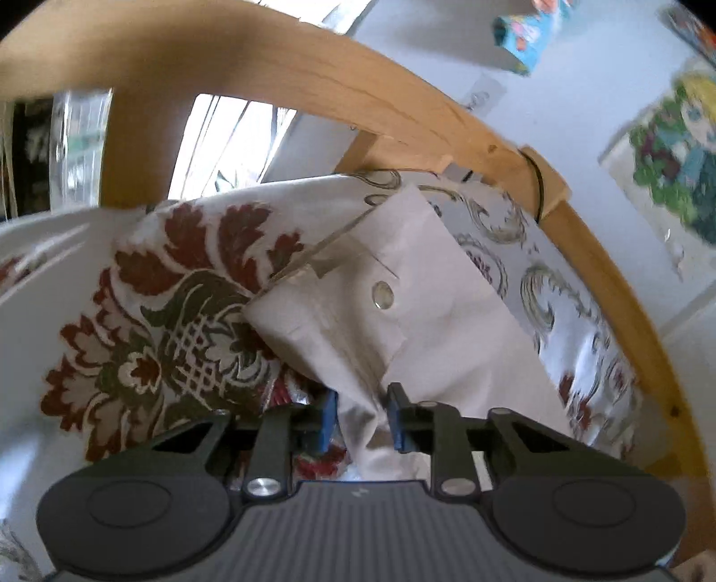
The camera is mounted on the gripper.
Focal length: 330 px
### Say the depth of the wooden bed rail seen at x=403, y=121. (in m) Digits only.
0.23

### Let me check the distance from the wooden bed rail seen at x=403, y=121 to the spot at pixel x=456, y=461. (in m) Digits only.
0.24

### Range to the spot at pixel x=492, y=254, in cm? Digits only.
28

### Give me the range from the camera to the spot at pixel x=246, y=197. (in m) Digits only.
0.18

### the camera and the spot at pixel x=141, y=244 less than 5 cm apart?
Nope.

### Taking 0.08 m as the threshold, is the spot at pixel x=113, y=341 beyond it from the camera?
Yep.

